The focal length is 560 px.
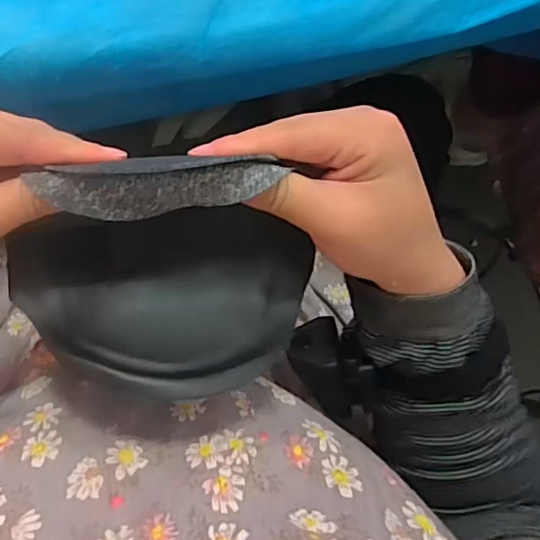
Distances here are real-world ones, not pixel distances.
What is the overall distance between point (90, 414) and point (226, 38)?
0.23m

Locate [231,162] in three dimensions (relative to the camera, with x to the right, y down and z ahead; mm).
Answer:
(-18, -45, 226)

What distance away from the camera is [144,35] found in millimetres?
311

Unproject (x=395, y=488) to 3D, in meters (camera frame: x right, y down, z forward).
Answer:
(0.053, 0.099, 0.294)

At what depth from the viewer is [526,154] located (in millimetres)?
694

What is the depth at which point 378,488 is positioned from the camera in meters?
0.29

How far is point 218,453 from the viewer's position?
26.1cm

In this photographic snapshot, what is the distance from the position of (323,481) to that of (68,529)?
0.11 meters

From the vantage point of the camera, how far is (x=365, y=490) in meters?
0.28

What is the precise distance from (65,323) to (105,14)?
0.19 metres

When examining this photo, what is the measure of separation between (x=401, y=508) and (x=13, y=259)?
0.21 metres

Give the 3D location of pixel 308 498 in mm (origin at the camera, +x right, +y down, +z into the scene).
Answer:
(12, 96, 265)

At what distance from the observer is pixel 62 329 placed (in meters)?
0.25

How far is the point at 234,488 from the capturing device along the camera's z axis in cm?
25.3

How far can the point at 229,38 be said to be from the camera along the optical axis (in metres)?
0.33

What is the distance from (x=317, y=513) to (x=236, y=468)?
3.7 centimetres

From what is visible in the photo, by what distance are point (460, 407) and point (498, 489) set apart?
0.189 ft

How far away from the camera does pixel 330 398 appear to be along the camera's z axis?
0.34 meters
